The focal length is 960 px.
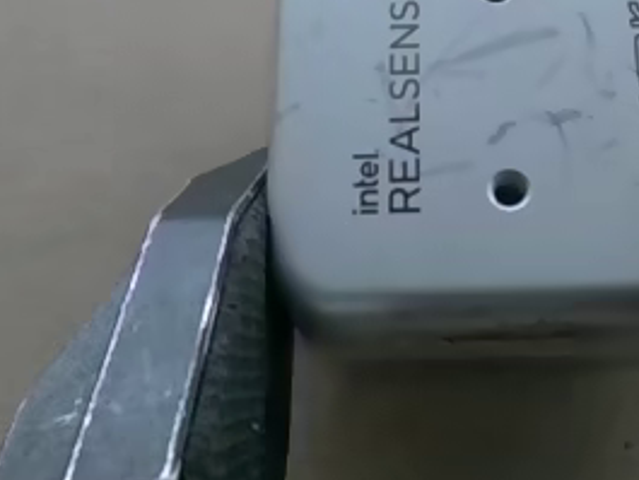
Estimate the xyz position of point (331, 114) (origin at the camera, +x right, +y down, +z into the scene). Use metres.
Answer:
(0.001, -0.011, 0.087)

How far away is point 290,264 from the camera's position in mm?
82

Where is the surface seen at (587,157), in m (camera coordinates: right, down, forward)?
(0.023, -0.007, 0.082)

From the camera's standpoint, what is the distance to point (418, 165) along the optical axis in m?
0.083

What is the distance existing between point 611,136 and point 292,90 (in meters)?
0.029

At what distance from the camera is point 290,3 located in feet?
0.300

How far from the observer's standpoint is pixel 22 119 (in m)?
0.121

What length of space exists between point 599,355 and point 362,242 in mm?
26

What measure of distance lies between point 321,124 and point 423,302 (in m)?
0.019

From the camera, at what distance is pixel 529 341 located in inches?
3.32

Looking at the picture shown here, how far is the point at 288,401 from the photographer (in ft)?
0.309

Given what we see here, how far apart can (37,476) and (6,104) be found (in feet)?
0.232

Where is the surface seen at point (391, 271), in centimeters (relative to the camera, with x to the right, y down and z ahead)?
(0.6, 0.3, 8.0)

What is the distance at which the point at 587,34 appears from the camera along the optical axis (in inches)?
3.38

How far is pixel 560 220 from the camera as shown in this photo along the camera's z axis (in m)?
0.080

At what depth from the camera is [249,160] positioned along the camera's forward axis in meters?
0.096
